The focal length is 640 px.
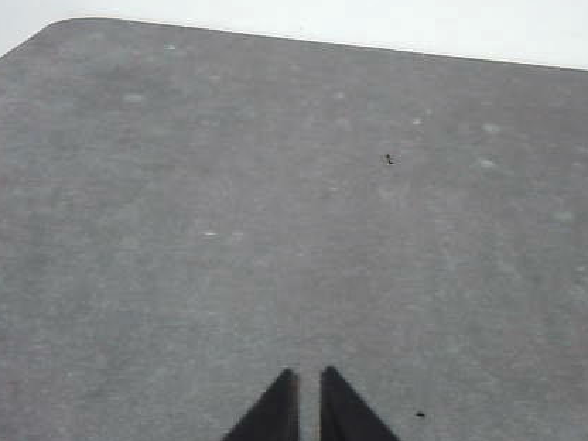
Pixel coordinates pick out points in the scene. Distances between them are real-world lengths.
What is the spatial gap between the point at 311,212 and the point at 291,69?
0.27 meters

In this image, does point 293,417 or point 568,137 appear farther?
point 568,137

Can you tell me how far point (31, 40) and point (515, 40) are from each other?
0.51 metres

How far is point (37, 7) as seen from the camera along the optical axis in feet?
2.32

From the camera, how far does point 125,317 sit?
0.32 metres

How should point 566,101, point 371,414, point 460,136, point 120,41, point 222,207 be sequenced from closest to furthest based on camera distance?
point 371,414
point 222,207
point 460,136
point 566,101
point 120,41

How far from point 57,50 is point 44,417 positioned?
467mm

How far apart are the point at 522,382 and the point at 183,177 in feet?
0.83

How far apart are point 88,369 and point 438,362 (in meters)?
0.16

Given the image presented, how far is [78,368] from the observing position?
0.28 metres

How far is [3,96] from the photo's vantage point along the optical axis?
20.86 inches

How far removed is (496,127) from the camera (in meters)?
0.56

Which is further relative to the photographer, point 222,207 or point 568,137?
point 568,137

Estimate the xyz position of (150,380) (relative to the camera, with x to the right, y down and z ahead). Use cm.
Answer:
(-6.3, 7.0, 28.1)

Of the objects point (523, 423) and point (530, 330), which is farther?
point (530, 330)

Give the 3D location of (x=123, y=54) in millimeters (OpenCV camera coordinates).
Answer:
(-167, -163, 639)

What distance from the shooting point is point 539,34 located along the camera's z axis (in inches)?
27.82

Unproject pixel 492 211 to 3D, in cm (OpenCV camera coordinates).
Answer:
(13.5, -0.6, 43.2)

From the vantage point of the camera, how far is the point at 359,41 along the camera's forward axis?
72.1 cm

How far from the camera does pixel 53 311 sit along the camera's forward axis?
315mm

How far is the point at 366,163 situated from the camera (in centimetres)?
48.0

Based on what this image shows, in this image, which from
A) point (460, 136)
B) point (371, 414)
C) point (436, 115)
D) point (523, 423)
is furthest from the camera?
point (436, 115)

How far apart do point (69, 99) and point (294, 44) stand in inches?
10.77
